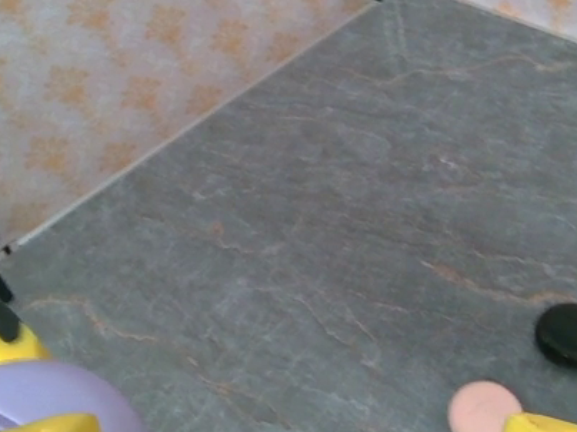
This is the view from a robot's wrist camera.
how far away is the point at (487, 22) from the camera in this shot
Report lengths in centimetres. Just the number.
67.8
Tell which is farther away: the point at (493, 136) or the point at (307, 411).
point at (493, 136)
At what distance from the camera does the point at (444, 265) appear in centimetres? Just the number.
47.3
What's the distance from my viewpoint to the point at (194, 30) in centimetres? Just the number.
74.0
